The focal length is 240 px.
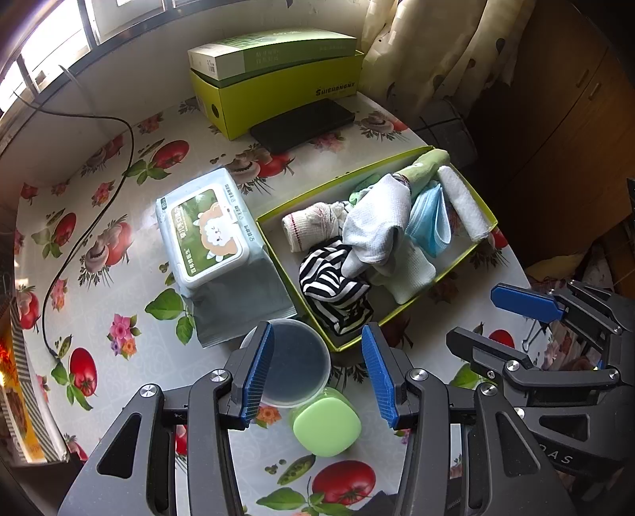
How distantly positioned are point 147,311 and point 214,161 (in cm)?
22.5

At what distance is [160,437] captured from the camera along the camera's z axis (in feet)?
0.165

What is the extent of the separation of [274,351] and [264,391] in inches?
1.32

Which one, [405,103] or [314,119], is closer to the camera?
[314,119]

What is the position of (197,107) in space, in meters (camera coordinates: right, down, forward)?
(-0.231, -0.311, 0.363)

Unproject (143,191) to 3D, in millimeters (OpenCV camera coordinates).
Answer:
(-259, -112, 287)

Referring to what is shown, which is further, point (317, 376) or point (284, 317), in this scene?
point (284, 317)

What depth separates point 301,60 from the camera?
0.871 ft

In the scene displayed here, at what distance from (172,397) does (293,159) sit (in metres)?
0.319

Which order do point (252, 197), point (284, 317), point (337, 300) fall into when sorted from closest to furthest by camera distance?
point (337, 300) → point (284, 317) → point (252, 197)

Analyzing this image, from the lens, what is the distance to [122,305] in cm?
22.8

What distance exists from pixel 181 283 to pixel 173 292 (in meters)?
0.078

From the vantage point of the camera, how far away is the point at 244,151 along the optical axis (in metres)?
0.320

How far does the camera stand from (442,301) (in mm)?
261

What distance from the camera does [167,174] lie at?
29.9cm

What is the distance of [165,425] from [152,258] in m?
0.250

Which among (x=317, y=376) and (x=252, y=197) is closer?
(x=317, y=376)

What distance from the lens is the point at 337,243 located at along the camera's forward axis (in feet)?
0.781

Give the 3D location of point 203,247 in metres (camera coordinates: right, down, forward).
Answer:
(-0.095, -0.016, 0.191)

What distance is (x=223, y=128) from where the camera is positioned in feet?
1.030

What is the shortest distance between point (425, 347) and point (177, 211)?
29.4cm

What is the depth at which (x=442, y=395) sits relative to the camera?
0.065 meters

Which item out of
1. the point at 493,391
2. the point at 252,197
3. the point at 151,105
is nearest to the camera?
the point at 493,391
